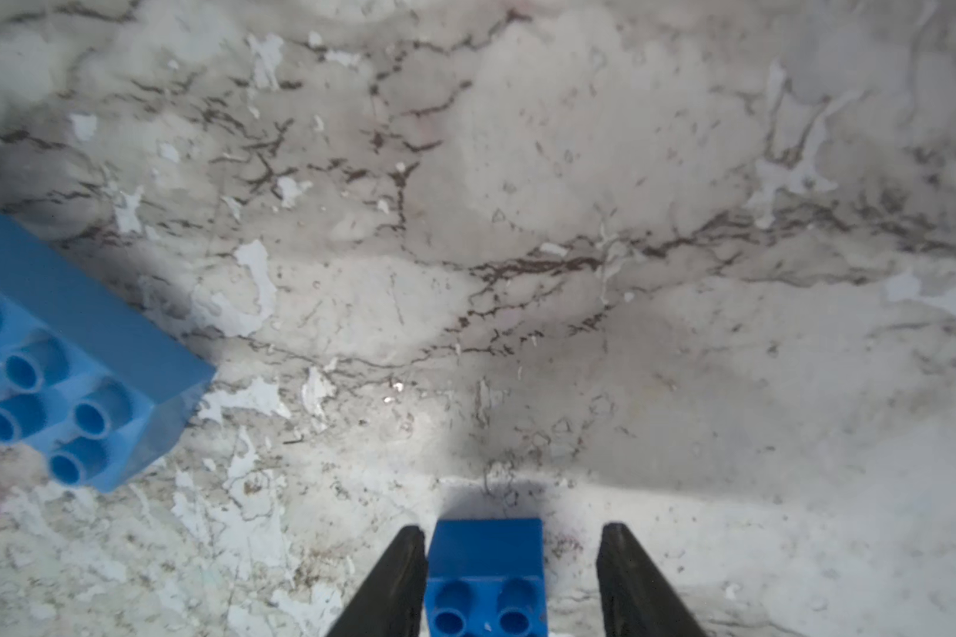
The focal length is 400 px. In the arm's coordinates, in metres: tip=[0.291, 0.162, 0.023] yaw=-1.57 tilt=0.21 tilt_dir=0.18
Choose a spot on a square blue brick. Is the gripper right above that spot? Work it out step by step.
Square blue brick: at (488, 586)
Going straight down, the gripper lands at: (507, 496)
Gap right in the picture ≈ -0.004 m
Gap up in the picture ≈ -0.011 m
Picture right, in the arm's axes = (cos(yaw), sin(yaw)) = (cos(-1.57), sin(-1.57)) = (0.001, -1.000)
Picture up, in the arm's axes = (-sin(yaw), cos(yaw)) = (1.000, 0.001)
Move = gap right × picture right + gap up × picture up = -0.004 × (0.001, -1.000) + (-0.011) × (1.000, 0.001) = (-0.011, 0.004) m
Target = tip + move = (0.291, 0.162) + (-0.011, 0.004) = (0.280, 0.166) m
Distance to move = √((-0.011)² + 0.004²) = 0.012 m
Lined up (within 0.02 m)? 0.012 < 0.02, so yes
